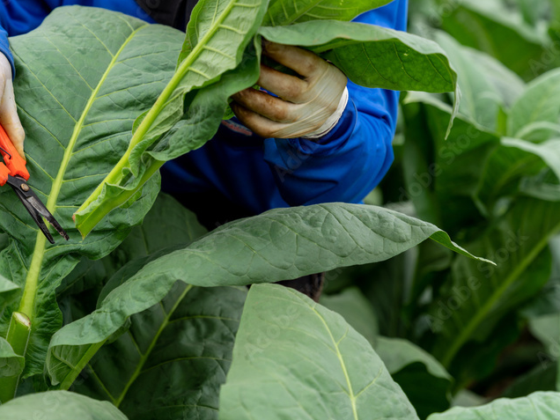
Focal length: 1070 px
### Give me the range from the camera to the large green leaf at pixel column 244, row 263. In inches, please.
45.7 inches

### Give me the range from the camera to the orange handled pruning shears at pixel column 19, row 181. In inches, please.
49.8 inches

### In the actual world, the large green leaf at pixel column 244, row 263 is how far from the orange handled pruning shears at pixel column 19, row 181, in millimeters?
297 millimeters

